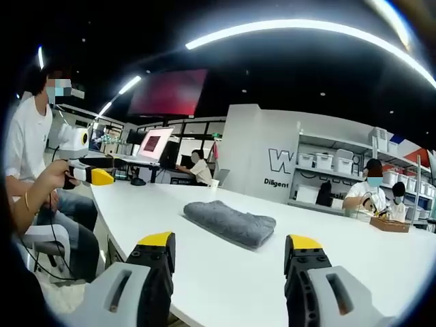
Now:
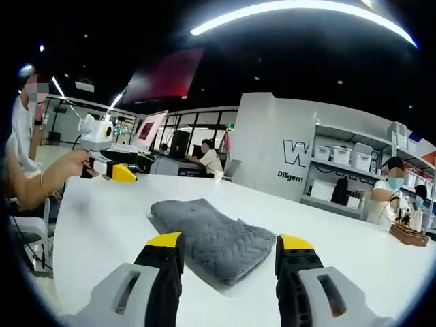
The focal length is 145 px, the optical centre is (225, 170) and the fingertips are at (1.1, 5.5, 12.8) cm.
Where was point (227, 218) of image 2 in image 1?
[239, 212]
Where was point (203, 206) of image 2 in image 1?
[220, 205]
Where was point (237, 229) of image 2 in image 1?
[249, 218]
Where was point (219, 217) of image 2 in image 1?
[233, 212]
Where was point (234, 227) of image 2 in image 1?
[245, 217]
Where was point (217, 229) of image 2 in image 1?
[233, 220]
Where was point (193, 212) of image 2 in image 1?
[215, 209]
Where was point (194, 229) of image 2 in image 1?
[218, 221]
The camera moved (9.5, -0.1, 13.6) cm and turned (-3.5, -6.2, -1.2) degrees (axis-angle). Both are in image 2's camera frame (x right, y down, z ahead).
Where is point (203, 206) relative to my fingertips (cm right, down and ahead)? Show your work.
Same point in image 1: (220, 205)
Lens distortion: small
Without the rotation = (220, 205) rotated by (3.5, 6.2, 1.2) degrees = (235, 196)
Parallax in x = 235 - 203 = 32 px
Pixels from centre = 235 - 225 = 10 px
Depth = (focal length * move right - pixels from centre * move ahead) / parallax = (145 * 9.5 - 10 * 13.6) / 32 = (1377.5 - 136) / 32 = 1241.5 / 32 = 38.8 cm
Right of the camera ≈ -6.1 cm
Down from the camera ≈ 10.1 cm
Offset = (right, down, depth) - fingertips = (-6.1, 10.1, 38.8) - (1.1, 5.5, 12.8) = (-7.2, 4.6, 26.0) cm
If I closed now, would that point be between the fingertips? no
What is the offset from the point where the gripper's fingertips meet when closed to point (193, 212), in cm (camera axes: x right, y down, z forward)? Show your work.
Same point in image 1: (215, 209)
Lens distortion: small
Without the rotation = (215, 209) rotated by (3.5, 6.2, 1.2) degrees = (230, 200)
Parallax in x = 230 - 193 = 37 px
Pixels from centre = 230 - 225 = 5 px
Depth = (focal length * move right - pixels from centre * move ahead) / parallax = (145 * 9.5 - 5 * 13.6) / 37 = (1377.5 - 68) / 37 = 1309.5 / 37 = 35.4 cm
Right of the camera ≈ -8.1 cm
Down from the camera ≈ 10.7 cm
Offset = (right, down, depth) - fingertips = (-8.1, 10.7, 35.4) - (1.1, 5.5, 12.8) = (-9.2, 5.2, 22.6) cm
If I closed now, would that point be between the fingertips? no
